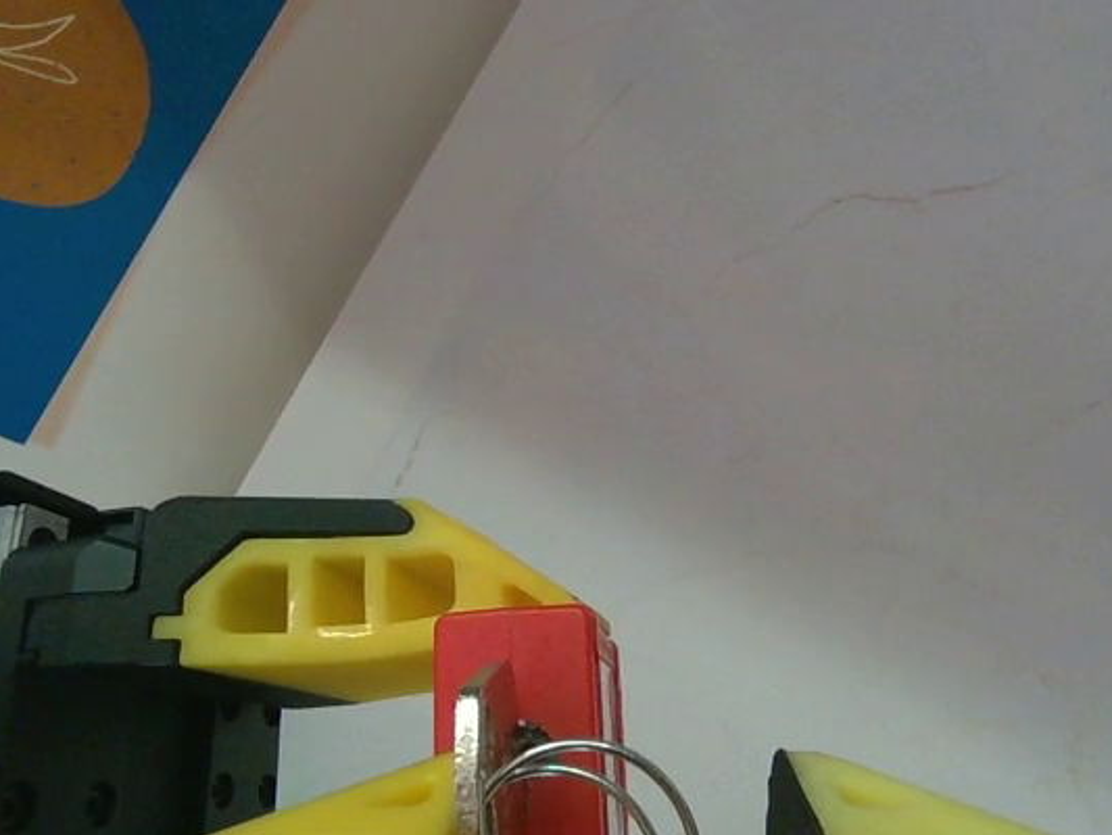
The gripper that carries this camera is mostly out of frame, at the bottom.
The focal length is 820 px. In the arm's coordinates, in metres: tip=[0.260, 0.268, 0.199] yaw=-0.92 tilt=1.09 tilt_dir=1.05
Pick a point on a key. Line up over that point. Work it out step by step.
Key: pixel (472, 783)
Spot straight below the gripper: (639, 794)
Offset right in the picture ≈ -0.004 m
Offset up in the picture ≈ -0.002 m
Picture right, in the arm's axes = (cos(yaw), sin(yaw)) = (cos(-0.92), sin(-0.92)) = (0.606, -0.796)
Picture up, in the arm's axes = (-sin(yaw), cos(yaw)) = (0.796, 0.606)
Move = offset right × picture right + offset up × picture up = -0.004 × (0.606, -0.796) + (-0.002) × (0.796, 0.606) = (-0.004, 0.002) m
Goal = tip + move = (0.260, 0.268) + (-0.004, 0.002) = (0.256, 0.270) m
Length of the move = √((-0.004)² + 0.002²) = 0.004 m
Lined up to begin with (within 0.02 m)? 0.004 < 0.02, so yes
